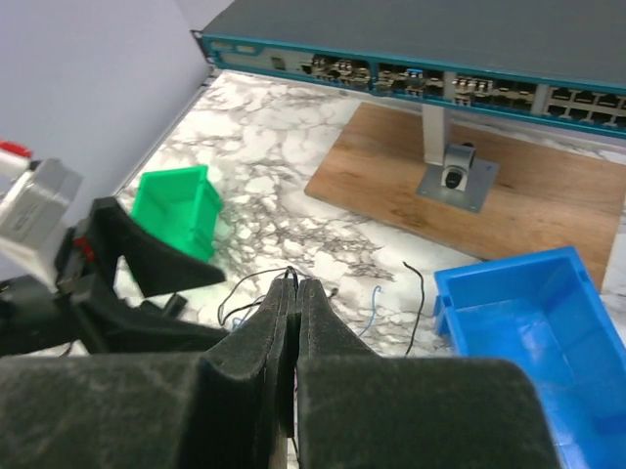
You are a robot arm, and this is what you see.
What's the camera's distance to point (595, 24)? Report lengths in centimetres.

Depth: 27.4 centimetres.

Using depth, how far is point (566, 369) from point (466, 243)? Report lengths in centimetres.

It comes to 19.4 centimetres.

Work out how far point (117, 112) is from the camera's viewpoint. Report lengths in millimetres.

Roughly 755 millimetres.

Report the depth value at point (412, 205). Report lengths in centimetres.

About 59.0 centimetres from the camera.

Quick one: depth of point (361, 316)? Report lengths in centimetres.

53.4 centimetres.

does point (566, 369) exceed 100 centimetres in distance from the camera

No

